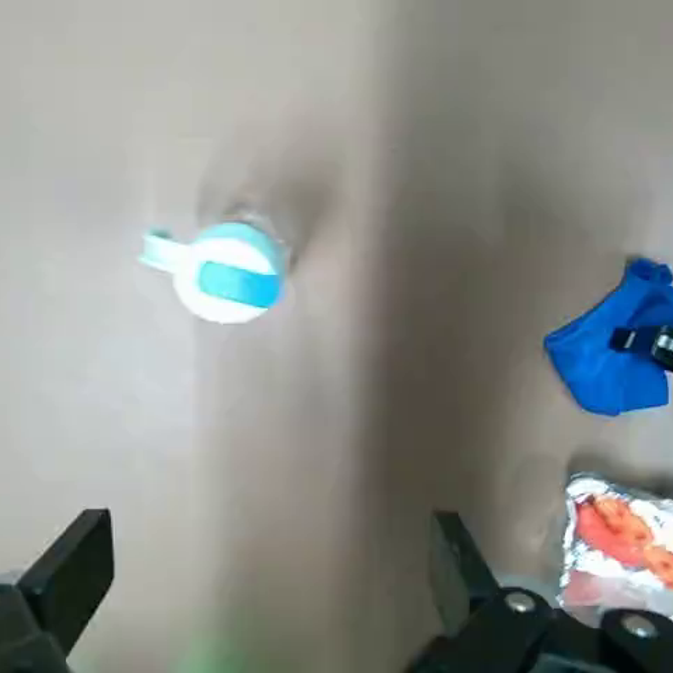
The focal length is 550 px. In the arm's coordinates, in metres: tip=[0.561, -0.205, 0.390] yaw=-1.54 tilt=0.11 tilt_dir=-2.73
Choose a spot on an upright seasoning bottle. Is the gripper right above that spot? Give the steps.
Upright seasoning bottle: at (234, 274)
Spot straight below the gripper: (285, 303)
Offset right in the image ~ -0.028 m
Offset up in the image ~ 0.051 m
Image right, in the arm's axes = (cos(yaw), sin(yaw)) = (cos(-1.54), sin(-1.54)) = (0.031, -1.000)
Image up, in the arm's axes = (-sin(yaw), cos(yaw)) = (1.000, 0.031)
Move = offset right * image right + offset up * image up = -0.028 * (0.031, -1.000) + 0.051 * (1.000, 0.031) = (0.050, 0.030) m
New position = tip + move = (0.561, -0.205) + (0.050, 0.030) = (0.611, -0.175) m
Distance to move = sqrt(0.050**2 + 0.030**2) = 0.058 m
Lined up (within 0.02 m)? 0.058 >= 0.02, so no
